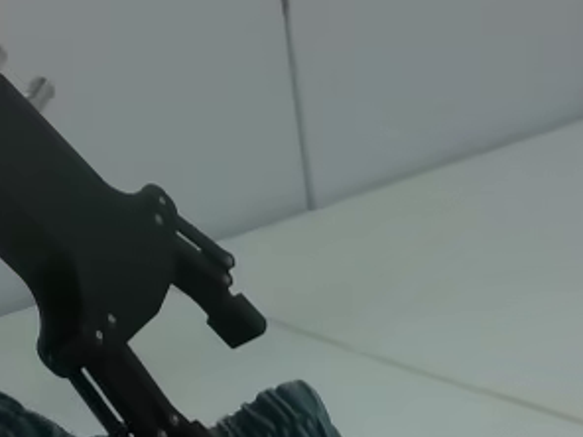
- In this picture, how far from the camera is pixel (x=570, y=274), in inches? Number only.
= 31.5
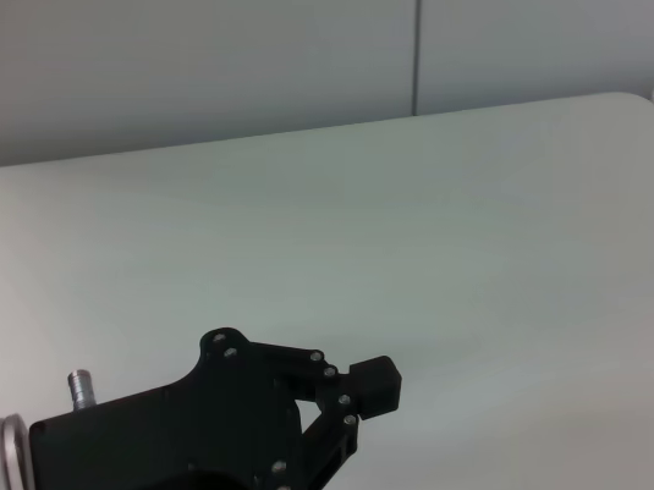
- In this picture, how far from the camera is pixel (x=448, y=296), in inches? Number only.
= 18.5
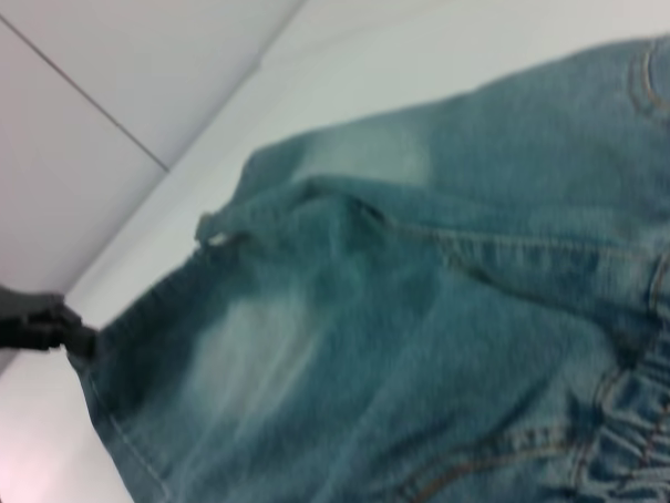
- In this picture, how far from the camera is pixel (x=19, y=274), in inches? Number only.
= 33.5
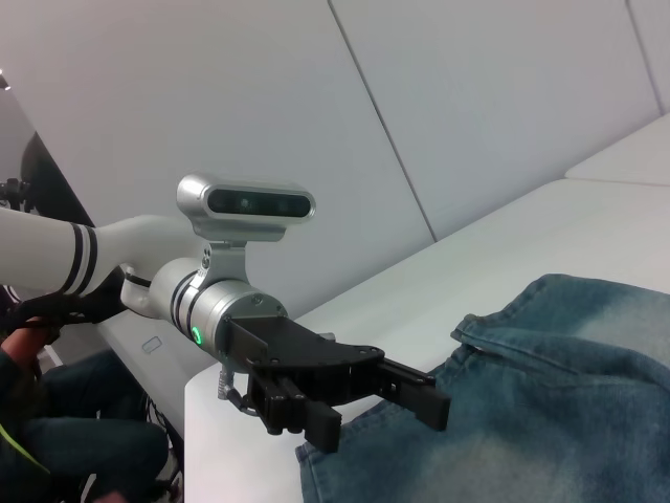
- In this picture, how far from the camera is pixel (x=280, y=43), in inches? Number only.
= 31.3
